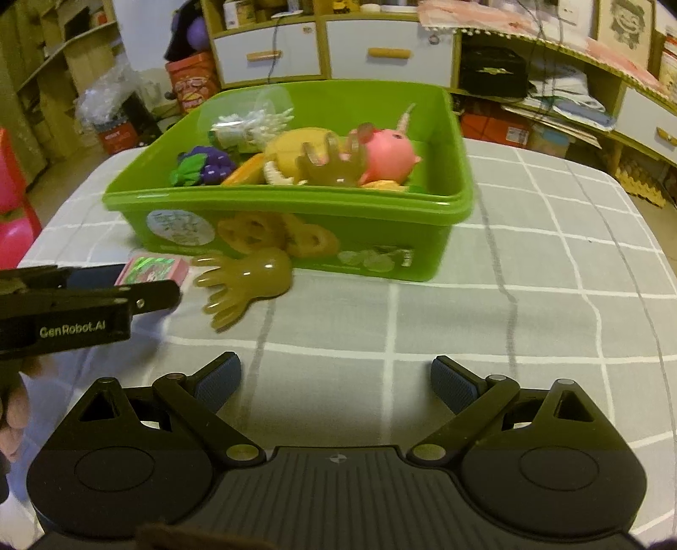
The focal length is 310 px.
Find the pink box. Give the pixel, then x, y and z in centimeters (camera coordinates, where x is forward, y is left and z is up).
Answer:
(152, 270), at (19.9, 13.2, 1.1)

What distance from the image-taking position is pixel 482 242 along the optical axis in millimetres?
206

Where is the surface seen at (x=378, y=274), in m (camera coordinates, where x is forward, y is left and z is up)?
(0.189, -0.024, 0.007)

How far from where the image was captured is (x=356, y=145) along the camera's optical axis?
172 mm

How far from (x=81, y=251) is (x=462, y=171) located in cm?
34.5

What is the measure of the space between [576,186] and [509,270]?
0.179 metres

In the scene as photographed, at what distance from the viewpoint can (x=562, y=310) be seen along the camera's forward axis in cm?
16.6

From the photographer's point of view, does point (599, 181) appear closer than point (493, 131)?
Yes

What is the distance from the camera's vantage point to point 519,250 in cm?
20.0

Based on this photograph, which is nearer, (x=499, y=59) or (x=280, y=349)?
(x=280, y=349)

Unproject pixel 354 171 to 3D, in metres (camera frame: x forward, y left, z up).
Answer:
(0.172, -0.010, 0.066)

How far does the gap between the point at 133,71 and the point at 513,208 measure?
1.396m

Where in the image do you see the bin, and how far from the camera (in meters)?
(448, 126), 0.197 meters

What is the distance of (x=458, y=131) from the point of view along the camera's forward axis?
182 mm

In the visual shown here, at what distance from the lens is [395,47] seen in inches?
26.75

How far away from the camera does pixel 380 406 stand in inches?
5.71

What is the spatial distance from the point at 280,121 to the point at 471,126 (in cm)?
78.3

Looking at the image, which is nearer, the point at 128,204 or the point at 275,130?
the point at 128,204

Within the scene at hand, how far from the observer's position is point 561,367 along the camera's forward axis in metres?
0.144
